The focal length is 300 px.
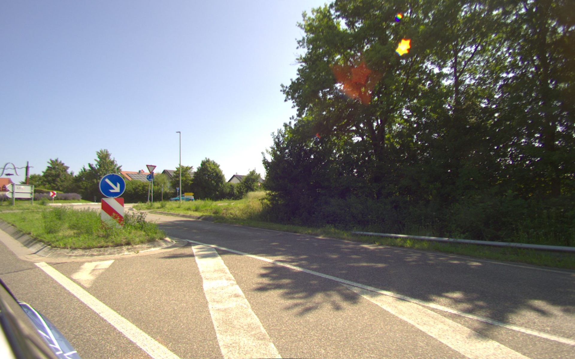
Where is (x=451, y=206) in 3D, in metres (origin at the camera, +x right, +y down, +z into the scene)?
(6.73, 1.08, 11.93)

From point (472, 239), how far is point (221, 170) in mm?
56410

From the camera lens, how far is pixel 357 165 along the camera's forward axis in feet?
51.5

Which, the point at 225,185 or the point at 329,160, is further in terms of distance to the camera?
the point at 225,185

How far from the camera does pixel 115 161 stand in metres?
54.7

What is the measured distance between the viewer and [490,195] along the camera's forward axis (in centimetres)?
1065

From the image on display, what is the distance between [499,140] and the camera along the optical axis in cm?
1175

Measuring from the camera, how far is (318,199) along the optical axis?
56.8ft

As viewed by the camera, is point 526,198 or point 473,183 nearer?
point 526,198

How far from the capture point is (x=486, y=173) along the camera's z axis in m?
11.5

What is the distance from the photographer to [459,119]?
1274cm

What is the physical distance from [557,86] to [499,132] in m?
2.71

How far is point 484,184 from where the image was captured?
38.7 feet

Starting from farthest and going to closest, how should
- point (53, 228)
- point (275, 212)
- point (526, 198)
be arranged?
point (275, 212) → point (526, 198) → point (53, 228)

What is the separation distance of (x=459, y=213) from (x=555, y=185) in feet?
13.7

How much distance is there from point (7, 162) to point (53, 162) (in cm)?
4183

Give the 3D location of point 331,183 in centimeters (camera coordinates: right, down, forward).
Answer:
(261, 29, 1618)

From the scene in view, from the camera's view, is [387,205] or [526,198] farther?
[387,205]

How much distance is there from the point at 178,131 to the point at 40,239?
28908 mm

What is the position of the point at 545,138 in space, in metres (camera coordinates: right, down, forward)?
(10.12, -1.48, 11.50)

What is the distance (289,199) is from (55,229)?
11360 millimetres

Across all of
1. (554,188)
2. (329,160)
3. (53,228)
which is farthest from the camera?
(329,160)

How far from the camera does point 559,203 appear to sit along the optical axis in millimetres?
9958
